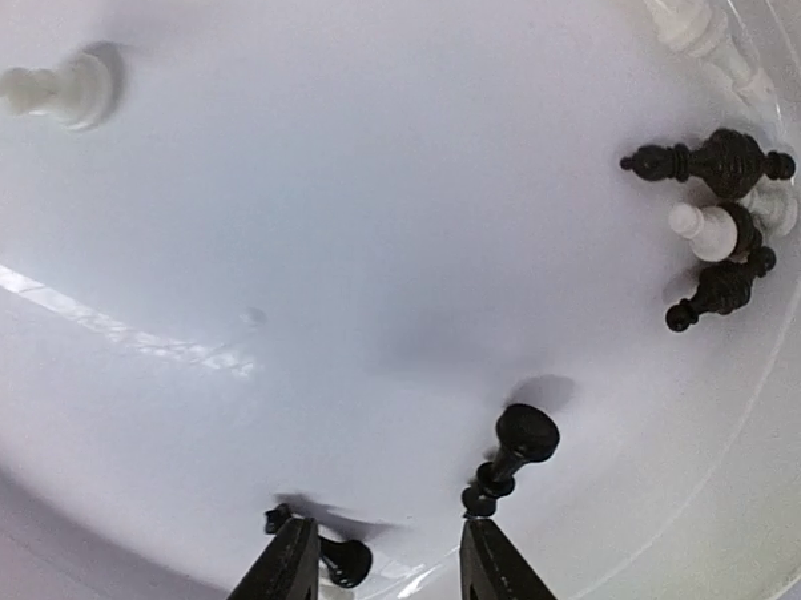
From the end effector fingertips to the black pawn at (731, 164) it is 13cm.
